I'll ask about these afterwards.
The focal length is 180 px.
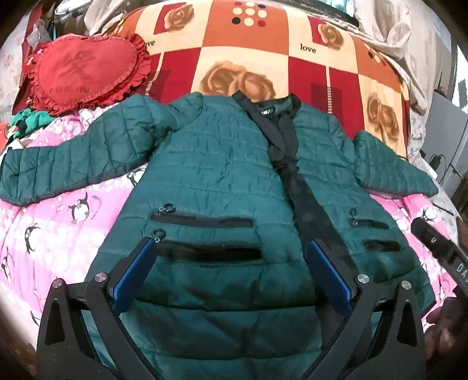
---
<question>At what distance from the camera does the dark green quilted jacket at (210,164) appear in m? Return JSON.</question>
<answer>{"estimate_m": 0.264}</answer>
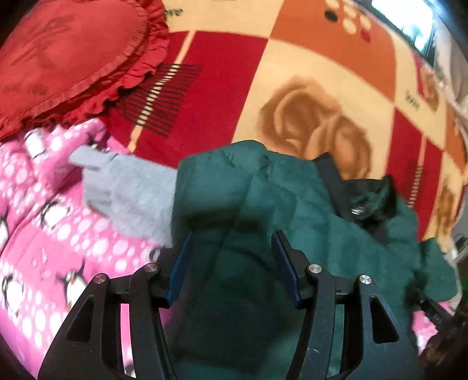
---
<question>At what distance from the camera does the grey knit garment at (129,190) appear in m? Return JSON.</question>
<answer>{"estimate_m": 0.155}</answer>
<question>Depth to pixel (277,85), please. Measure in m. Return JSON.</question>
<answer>{"estimate_m": 0.214}</answer>
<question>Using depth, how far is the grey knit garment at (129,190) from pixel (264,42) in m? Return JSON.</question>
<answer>{"estimate_m": 0.275}</answer>
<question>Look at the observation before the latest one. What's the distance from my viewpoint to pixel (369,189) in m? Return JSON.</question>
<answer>{"estimate_m": 0.350}</answer>
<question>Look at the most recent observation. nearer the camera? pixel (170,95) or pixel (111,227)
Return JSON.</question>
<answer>{"estimate": "pixel (111,227)"}</answer>
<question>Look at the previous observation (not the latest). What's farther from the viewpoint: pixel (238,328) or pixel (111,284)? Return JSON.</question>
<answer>{"estimate": "pixel (238,328)"}</answer>
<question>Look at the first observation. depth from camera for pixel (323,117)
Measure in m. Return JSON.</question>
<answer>{"estimate_m": 0.402}</answer>
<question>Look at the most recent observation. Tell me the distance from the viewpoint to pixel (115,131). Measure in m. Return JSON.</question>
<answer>{"estimate_m": 0.216}</answer>
